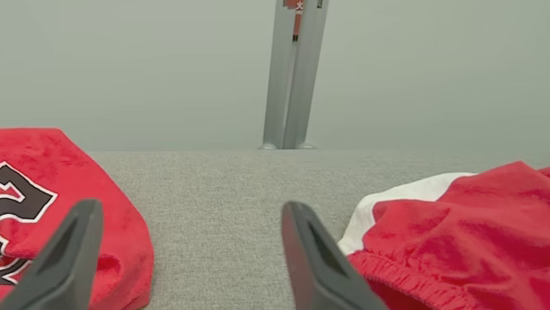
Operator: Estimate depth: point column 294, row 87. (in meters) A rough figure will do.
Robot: 0.77 m
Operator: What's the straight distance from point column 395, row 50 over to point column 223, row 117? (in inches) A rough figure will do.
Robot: 11 in
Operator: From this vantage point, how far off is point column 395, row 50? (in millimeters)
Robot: 783 mm
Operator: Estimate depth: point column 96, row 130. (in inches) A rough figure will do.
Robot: 28 in
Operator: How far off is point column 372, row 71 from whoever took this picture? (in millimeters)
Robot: 791 mm
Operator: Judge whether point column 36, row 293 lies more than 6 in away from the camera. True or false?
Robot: false
